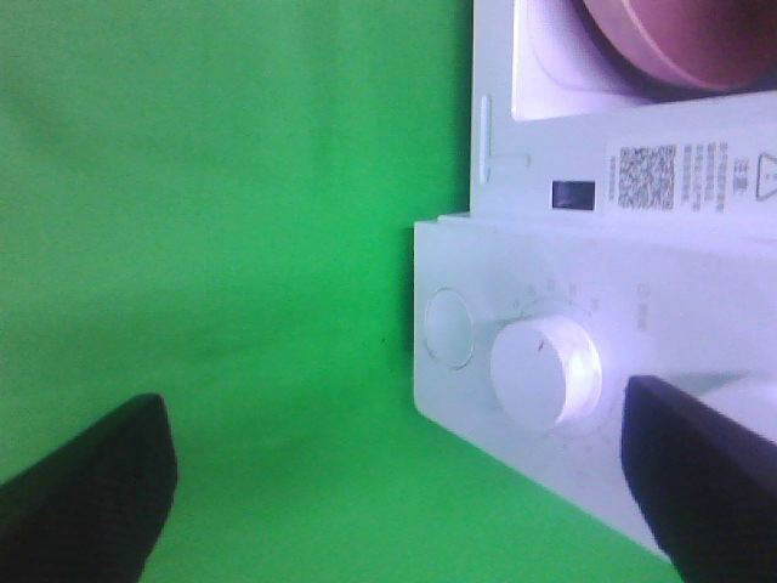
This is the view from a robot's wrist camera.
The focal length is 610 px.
The span of the dial located at (545, 373) from edge to edge is 3.7 centimetres.
The estimated depth of the dial located at (545, 373) from the camera is 19.6 centimetres.
